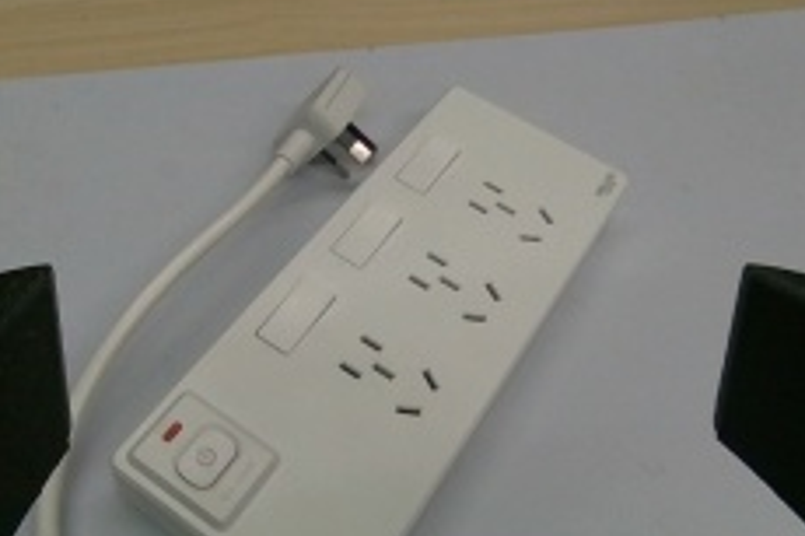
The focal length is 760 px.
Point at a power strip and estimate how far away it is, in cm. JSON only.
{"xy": [288, 457], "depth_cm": 23.4}
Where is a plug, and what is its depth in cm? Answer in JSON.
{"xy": [323, 138], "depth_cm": 30.3}
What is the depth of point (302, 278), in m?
0.268
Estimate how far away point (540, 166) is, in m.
0.306
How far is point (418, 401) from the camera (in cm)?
24.7
